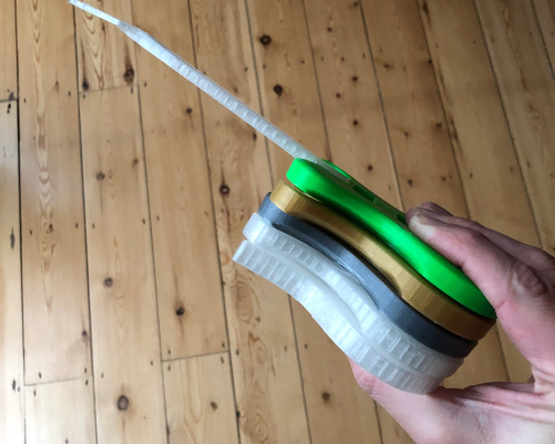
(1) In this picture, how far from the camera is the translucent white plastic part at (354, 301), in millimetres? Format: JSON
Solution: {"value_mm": 245}
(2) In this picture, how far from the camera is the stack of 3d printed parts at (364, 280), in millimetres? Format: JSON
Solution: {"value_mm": 242}
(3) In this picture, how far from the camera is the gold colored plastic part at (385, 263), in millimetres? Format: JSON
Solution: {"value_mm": 240}
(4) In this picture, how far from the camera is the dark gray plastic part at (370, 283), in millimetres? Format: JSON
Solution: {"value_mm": 240}
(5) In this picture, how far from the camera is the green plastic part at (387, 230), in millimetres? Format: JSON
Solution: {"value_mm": 245}
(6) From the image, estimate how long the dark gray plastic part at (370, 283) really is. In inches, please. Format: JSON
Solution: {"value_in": 3.5}
